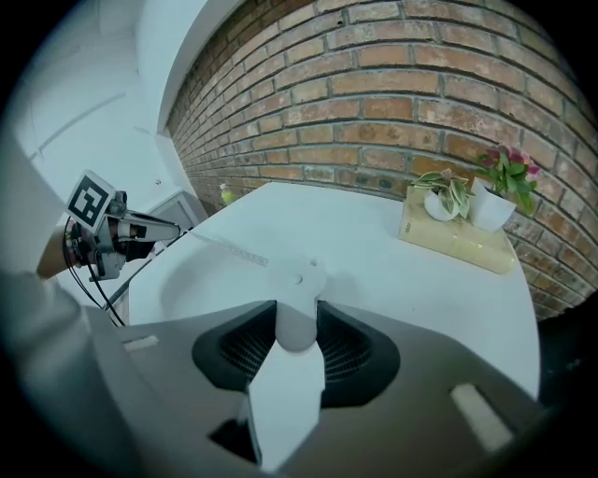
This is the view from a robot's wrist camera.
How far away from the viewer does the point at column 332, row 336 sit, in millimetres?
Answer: 83 mm
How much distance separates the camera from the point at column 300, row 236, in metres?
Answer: 0.272 m
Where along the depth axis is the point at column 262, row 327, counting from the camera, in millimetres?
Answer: 86 mm
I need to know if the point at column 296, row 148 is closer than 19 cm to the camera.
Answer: No
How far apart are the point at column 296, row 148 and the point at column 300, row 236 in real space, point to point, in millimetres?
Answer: 303 mm
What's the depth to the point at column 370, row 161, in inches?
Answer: 11.9 in
